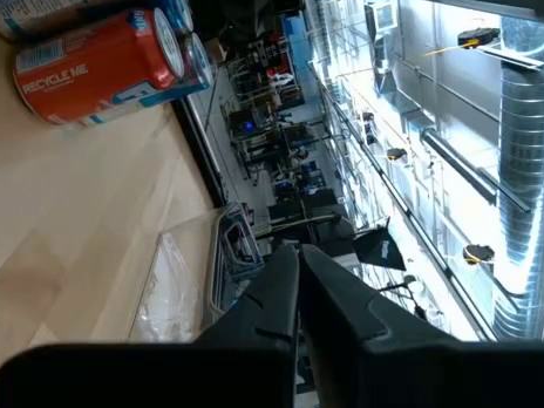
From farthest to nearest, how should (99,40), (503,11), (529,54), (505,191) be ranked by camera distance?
(505,191)
(529,54)
(503,11)
(99,40)

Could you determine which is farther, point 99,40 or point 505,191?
point 505,191

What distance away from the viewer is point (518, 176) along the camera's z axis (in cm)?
312.3

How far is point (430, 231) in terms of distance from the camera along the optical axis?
4913 mm

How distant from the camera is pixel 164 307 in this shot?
0.447m

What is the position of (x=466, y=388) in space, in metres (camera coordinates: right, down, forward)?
(0.019, 0.018, 0.038)

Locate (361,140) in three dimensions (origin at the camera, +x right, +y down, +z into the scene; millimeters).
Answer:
(1162, -837, 5095)

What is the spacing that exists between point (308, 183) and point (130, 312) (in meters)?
4.578

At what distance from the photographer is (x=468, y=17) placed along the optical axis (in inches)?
143.03

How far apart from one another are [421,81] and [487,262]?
216.2 centimetres

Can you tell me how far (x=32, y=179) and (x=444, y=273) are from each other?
4930 mm

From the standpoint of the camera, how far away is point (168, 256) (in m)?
0.500

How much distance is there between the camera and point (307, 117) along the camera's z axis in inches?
197.12

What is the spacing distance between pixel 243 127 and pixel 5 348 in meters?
4.617

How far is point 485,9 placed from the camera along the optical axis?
8.115ft

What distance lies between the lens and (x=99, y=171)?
0.383 m

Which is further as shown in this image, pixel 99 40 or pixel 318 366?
pixel 99 40

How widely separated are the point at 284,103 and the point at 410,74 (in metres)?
1.575

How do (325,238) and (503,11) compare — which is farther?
(325,238)

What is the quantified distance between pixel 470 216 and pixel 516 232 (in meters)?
0.784

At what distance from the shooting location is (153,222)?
48.4cm

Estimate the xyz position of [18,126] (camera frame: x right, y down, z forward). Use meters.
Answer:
(-0.194, -0.060, 0.281)

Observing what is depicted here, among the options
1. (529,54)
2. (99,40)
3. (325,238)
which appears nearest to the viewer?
(99,40)
